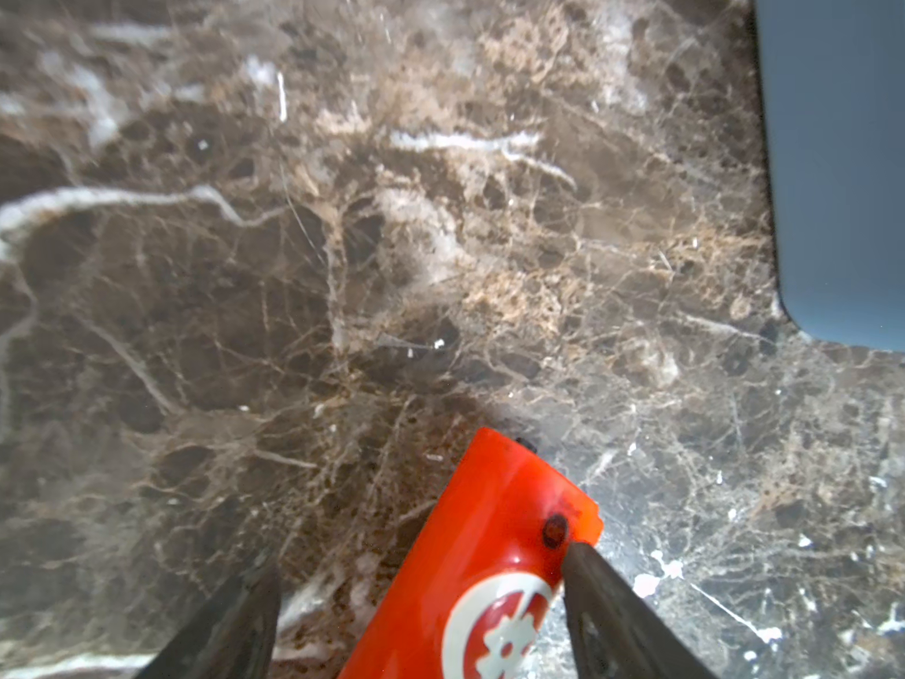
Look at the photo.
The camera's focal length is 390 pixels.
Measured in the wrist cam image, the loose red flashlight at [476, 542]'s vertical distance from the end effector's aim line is 0.010 m up.
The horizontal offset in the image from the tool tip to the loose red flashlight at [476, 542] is 0.013 m right.
